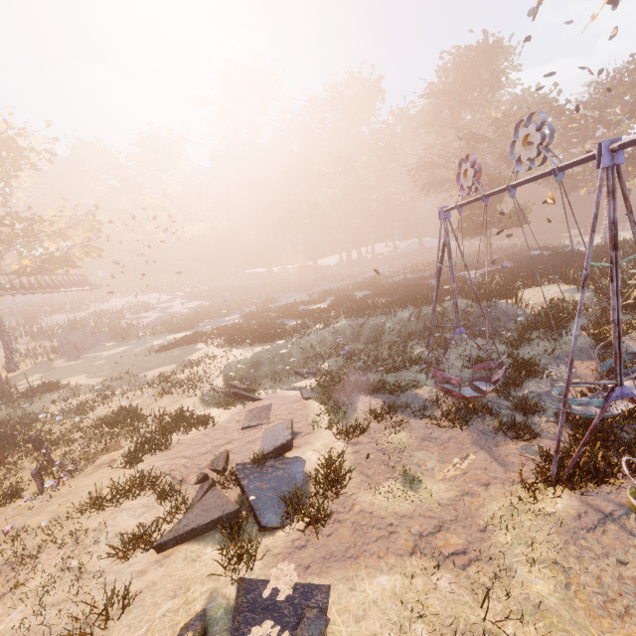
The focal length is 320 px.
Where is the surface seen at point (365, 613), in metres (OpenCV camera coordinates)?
(0.71, 4.46, 4.79)

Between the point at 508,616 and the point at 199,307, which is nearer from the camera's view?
the point at 508,616

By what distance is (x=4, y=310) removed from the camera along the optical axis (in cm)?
4569

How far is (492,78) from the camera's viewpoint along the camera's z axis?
39.7m

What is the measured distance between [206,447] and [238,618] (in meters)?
6.12

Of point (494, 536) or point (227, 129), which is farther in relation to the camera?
point (227, 129)

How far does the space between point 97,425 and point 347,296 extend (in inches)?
925

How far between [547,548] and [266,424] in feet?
27.2

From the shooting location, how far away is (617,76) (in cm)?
3884

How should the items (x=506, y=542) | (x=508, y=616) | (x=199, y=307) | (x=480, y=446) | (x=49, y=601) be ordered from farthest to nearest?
(x=199, y=307), (x=480, y=446), (x=49, y=601), (x=506, y=542), (x=508, y=616)

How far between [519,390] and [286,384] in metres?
9.26

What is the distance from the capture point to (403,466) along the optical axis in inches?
309

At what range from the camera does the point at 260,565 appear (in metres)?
5.93

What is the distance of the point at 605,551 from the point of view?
5020 millimetres

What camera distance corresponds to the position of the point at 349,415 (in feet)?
35.3

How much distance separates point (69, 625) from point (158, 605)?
1.47 metres

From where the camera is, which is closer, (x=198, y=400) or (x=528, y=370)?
(x=528, y=370)

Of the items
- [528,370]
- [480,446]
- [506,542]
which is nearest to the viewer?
[506,542]

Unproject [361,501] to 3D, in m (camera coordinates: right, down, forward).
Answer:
(0.95, 4.02, 6.98)

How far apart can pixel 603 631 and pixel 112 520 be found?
30.5ft

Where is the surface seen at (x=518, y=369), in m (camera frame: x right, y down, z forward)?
(7.36, 1.88, 11.70)

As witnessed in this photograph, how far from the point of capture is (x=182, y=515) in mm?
7719

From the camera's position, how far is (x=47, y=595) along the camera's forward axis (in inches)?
232
